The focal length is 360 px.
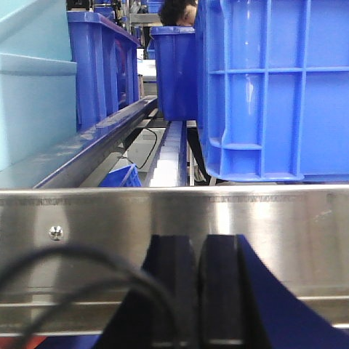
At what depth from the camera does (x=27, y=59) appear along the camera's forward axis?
1.127ft

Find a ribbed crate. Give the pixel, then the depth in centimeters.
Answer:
(312, 87), 25.1 centimeters

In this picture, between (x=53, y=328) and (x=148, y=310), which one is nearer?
(x=148, y=310)

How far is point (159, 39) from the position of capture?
641mm

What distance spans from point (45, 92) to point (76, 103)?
0.116m

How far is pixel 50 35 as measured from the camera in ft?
1.381

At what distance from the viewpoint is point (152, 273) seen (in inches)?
3.56

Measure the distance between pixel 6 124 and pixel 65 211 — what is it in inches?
5.15

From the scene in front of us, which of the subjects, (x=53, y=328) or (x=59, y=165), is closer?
(x=53, y=328)

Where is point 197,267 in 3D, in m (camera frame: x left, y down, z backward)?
(-0.006, 0.025, -0.096)

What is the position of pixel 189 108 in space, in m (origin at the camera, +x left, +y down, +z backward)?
(-0.030, -0.128, -0.681)

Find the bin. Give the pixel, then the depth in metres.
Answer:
(18, 87), 0.331 metres

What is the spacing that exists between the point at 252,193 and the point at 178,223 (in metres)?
0.051

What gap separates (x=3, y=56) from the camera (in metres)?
0.299

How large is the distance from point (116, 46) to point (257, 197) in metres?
0.511

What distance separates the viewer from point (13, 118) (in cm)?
32.4

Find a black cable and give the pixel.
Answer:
(100, 254)

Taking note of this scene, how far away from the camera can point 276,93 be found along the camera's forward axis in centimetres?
25.3

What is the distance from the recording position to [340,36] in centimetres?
24.0

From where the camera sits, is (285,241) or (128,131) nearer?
(285,241)
